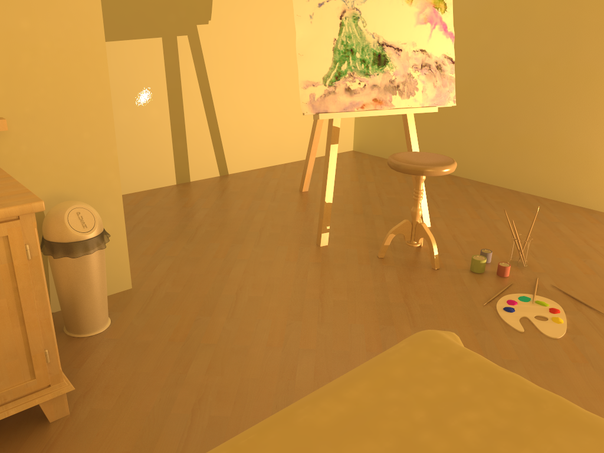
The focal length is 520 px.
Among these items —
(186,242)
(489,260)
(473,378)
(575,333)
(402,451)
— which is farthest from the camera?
(186,242)

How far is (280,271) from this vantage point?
8.76 feet

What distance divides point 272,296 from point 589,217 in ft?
7.84

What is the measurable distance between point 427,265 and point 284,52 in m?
2.47

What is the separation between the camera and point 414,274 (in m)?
2.67

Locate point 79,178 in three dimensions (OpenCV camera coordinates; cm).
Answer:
(-92, -20, 216)

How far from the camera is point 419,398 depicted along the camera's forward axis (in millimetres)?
1134

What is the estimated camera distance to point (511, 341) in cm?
211

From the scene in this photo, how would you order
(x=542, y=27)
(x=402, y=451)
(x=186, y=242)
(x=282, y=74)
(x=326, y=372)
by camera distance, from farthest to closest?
(x=282, y=74), (x=542, y=27), (x=186, y=242), (x=326, y=372), (x=402, y=451)

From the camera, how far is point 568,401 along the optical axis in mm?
1136

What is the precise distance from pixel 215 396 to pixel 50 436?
508 millimetres

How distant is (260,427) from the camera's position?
1.05m

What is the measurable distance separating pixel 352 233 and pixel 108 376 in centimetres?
172

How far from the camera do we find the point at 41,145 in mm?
2028

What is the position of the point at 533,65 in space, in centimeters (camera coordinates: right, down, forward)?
(167, -116, 378)

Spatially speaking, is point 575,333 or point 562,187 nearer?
point 575,333

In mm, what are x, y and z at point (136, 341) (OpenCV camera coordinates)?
(-651, 454, 2057)

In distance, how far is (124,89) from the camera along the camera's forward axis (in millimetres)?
3593

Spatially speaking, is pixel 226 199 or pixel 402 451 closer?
pixel 402 451

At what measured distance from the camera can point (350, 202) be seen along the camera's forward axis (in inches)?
148

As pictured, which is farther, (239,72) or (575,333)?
(239,72)

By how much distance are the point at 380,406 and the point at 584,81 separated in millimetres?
3303

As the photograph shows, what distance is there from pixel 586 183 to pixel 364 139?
6.87ft
